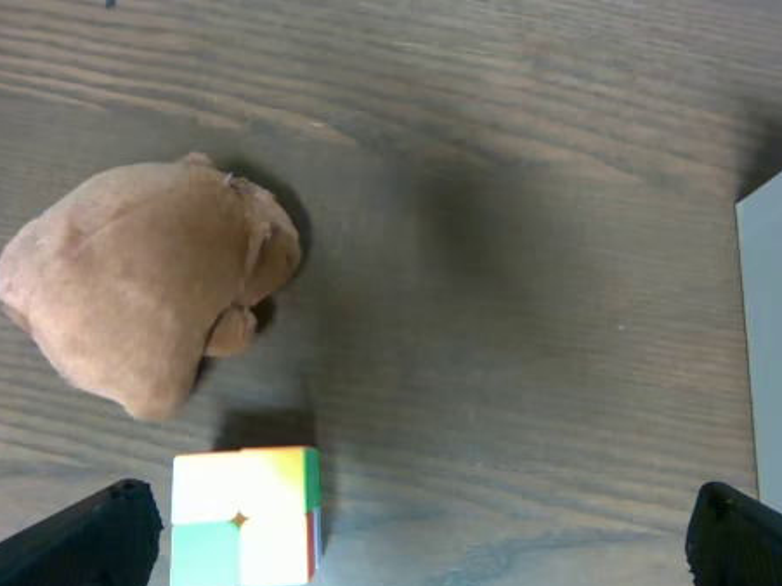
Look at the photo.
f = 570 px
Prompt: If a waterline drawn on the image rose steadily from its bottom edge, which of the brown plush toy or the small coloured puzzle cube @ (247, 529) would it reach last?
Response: the brown plush toy

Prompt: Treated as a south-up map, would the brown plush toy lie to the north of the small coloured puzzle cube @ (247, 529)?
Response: no

